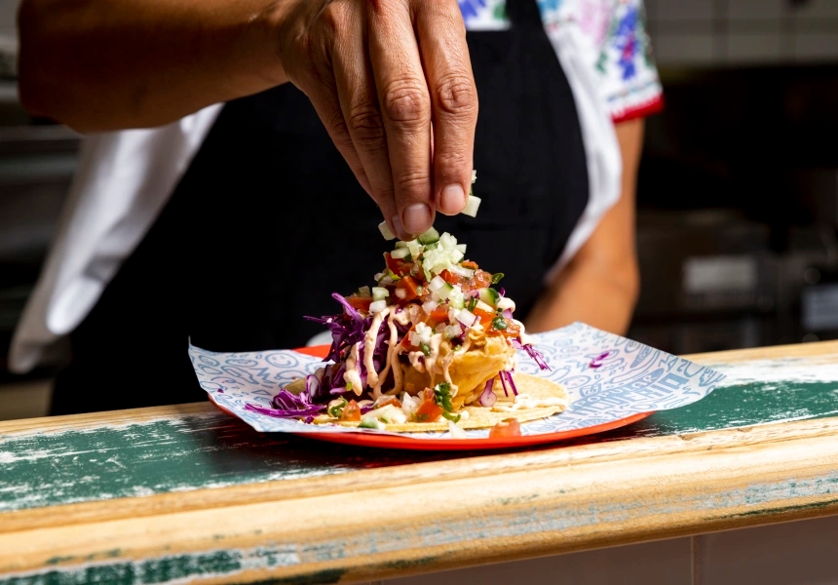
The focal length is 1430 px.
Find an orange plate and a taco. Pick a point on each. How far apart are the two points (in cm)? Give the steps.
Orange plate: at (447, 443), depth ≈ 65.2 cm
Taco: at (423, 351), depth ≈ 76.5 cm
Difference across the image ≈ 3.9 cm
Depth difference = 76.5 − 65.2 = 11.3 cm
Total distance = √(difference across the image² + depth difference²) = √(3.9² + 11.3²) = 12.0 cm
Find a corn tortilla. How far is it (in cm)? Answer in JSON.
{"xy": [485, 412], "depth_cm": 75.5}
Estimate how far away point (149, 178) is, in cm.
104.7
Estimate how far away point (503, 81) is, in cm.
111.4
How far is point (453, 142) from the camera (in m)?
0.713
